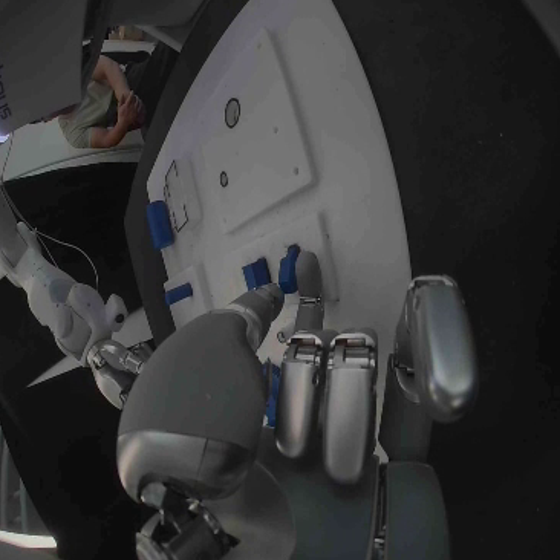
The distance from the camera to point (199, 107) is 7.6 inches.
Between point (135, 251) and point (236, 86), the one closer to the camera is point (236, 86).
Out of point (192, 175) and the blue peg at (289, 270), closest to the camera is the blue peg at (289, 270).
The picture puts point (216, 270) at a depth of 9.3 inches.
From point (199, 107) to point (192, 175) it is 2.5 inches.
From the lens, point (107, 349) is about 9.8 inches away.
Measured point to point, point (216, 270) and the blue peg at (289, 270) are 5.1 inches apart.
